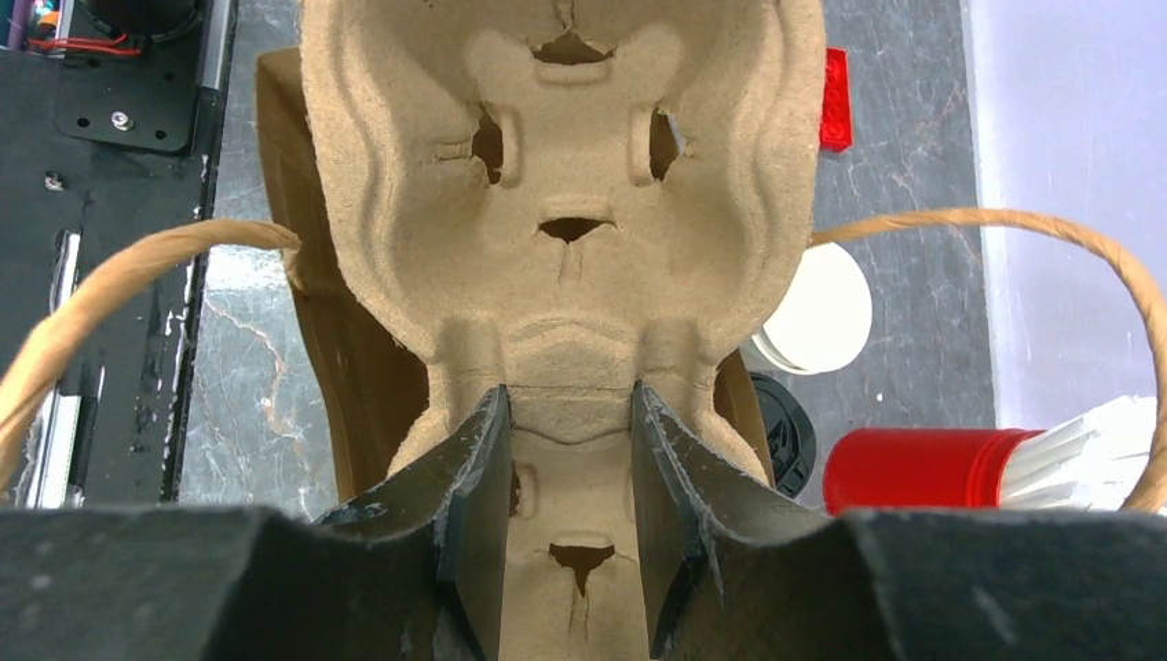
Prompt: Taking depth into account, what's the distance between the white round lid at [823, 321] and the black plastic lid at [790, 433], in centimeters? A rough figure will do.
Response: 7 centimetres.

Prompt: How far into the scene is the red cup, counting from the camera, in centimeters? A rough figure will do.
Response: 48 centimetres.

